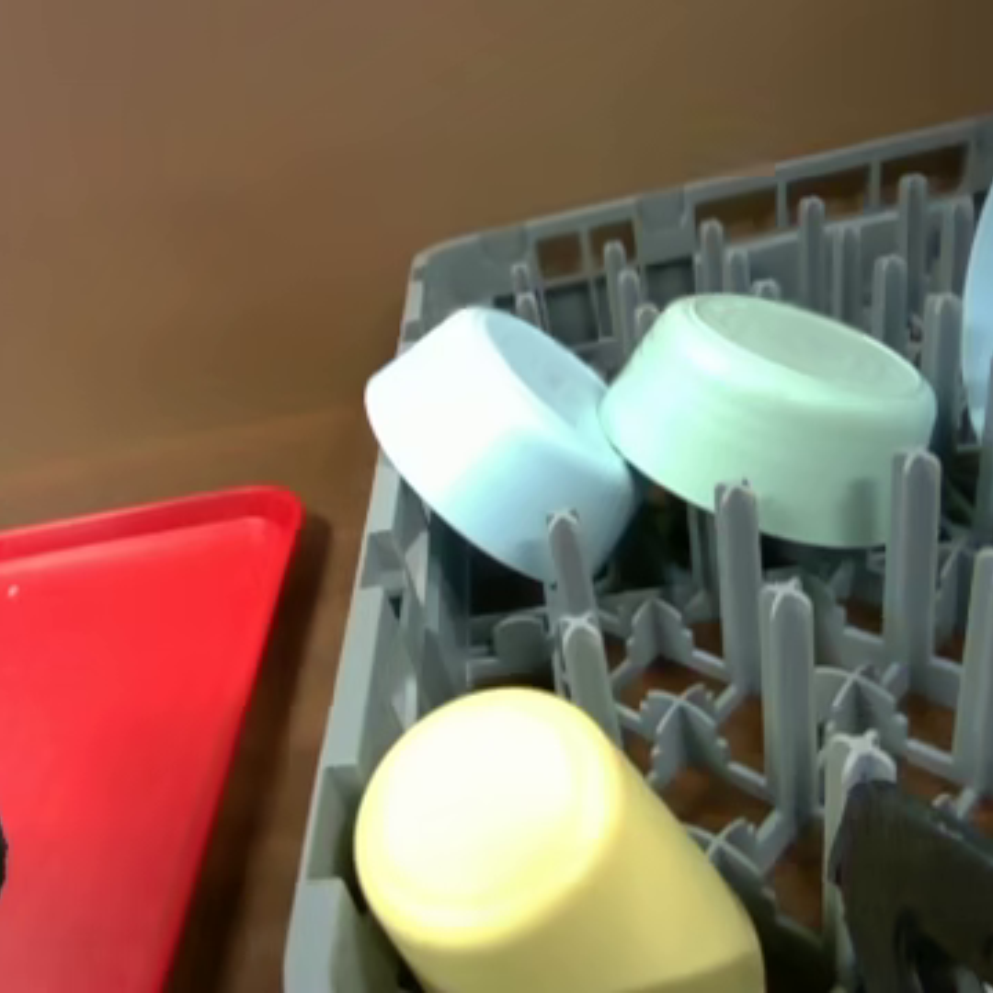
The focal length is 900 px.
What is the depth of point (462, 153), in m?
0.540
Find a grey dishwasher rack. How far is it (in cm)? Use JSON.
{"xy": [464, 277], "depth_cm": 55.1}
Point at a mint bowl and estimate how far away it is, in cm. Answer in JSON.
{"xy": [770, 415], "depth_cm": 28.2}
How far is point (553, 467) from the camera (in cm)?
30.0
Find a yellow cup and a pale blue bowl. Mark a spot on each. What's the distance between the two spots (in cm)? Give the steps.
Yellow cup: pixel (547, 845), depth ≈ 16.1 cm
Pale blue bowl: pixel (489, 439), depth ≈ 30.1 cm
Gap in the image plane ≈ 8.2 cm
Depth gap = 30.1 − 16.1 = 14.0 cm
Distance = √(gap in the image plane² + depth gap²) = √(8.2² + 14.0²) = 16.2 cm
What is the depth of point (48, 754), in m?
0.386
